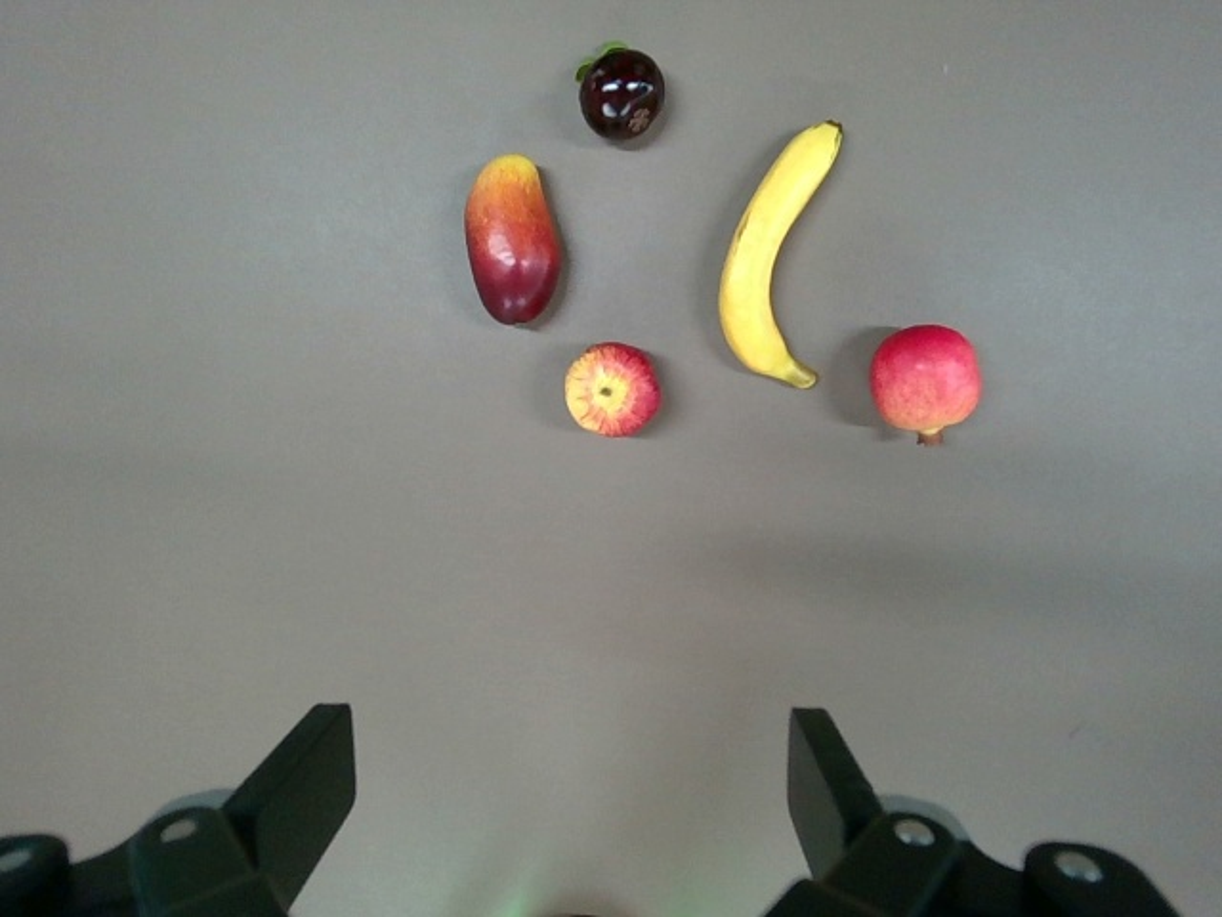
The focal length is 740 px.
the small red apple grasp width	6.9 centimeters
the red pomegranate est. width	7.9 centimeters
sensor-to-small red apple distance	53.5 centimeters
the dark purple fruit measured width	5.9 centimeters
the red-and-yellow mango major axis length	11.6 centimeters
